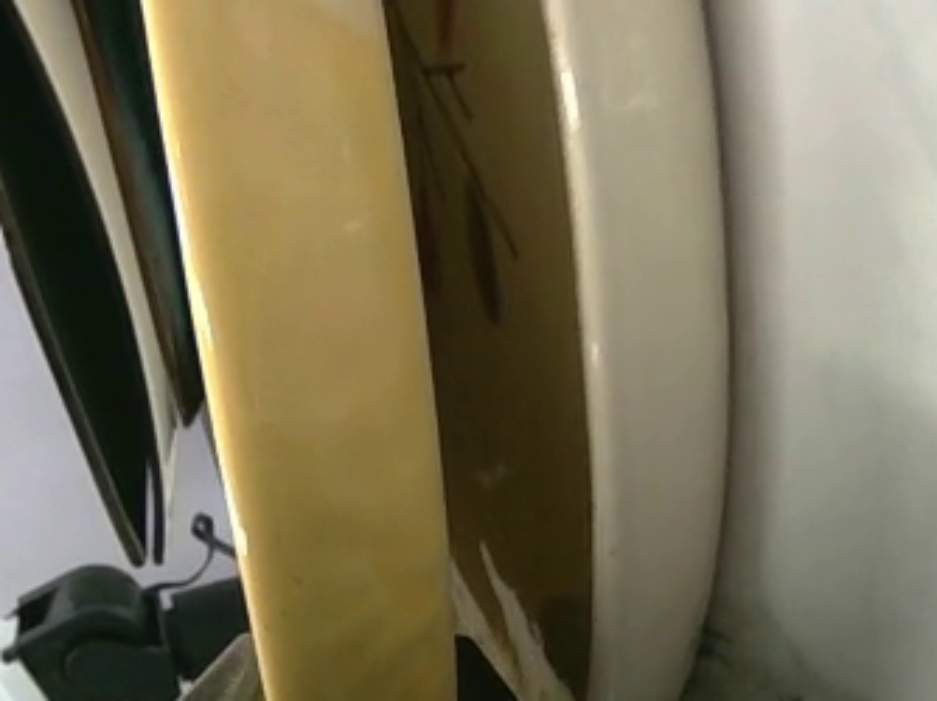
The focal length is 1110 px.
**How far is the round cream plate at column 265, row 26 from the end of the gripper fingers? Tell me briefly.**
9.2 cm in a straight line.

